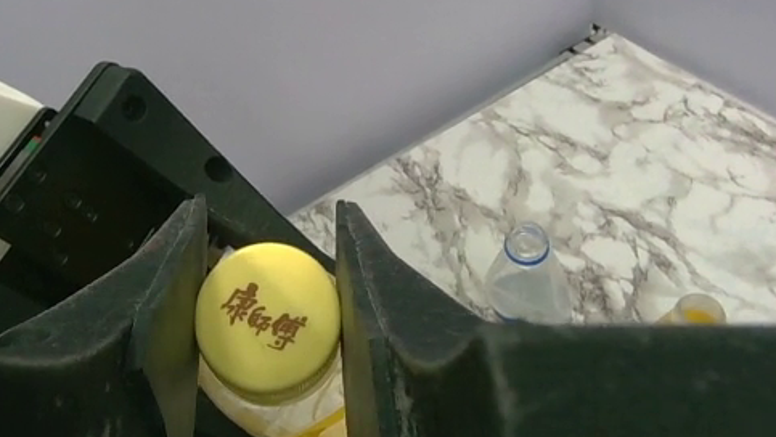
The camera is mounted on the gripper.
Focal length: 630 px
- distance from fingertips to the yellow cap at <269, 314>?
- 1.5 in
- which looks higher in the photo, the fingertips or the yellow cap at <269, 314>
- the fingertips
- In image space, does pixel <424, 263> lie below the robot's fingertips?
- yes
